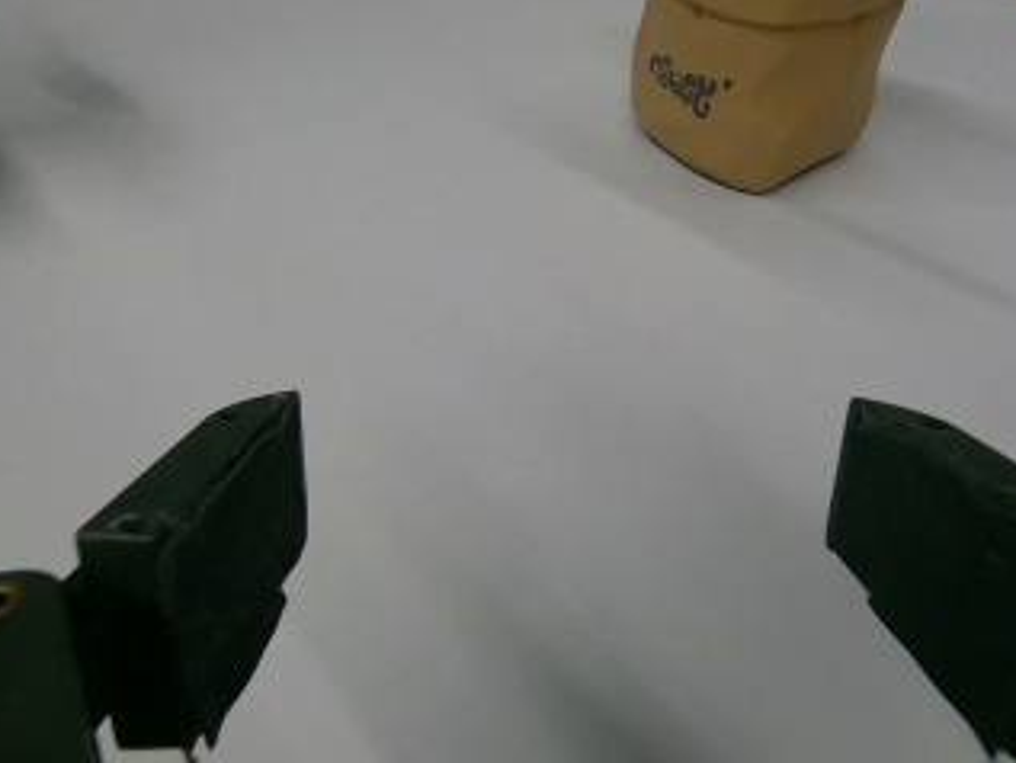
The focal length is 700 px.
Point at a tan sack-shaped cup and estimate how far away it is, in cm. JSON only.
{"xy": [751, 62], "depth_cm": 20.6}
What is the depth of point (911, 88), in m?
0.268
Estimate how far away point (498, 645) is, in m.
0.152
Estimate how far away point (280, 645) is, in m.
0.159
